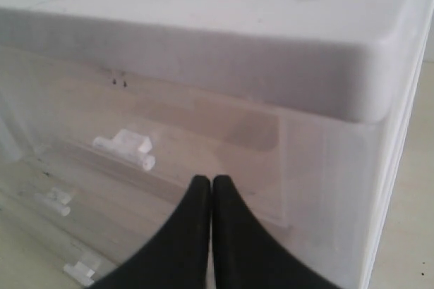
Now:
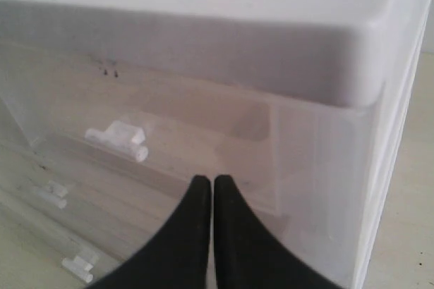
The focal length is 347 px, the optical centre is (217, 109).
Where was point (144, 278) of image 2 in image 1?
on the gripper
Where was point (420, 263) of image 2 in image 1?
[422, 274]
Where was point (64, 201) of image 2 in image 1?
[67, 208]
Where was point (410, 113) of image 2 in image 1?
[412, 123]
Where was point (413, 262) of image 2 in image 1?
[416, 272]
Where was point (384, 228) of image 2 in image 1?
[386, 237]
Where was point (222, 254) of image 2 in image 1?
on the gripper
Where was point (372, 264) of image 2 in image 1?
[374, 274]
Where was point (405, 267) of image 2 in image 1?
[406, 277]
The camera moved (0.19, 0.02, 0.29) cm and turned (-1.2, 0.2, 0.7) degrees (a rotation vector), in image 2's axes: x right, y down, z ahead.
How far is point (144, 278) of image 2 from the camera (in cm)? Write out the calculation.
Same point in image 1: it moves with the camera, so can't triangulate
Depth ≈ 6.1 cm
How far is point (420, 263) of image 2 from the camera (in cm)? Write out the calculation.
Same point in image 1: (422, 274)
Lens distortion: small
Corrected for the turn = (422, 274) rotated by (1.2, -0.2, -0.7) degrees = (420, 262)
Shift in y = 262 − 263 = -1 px, too small to triangulate
Depth ≈ 25.4 cm
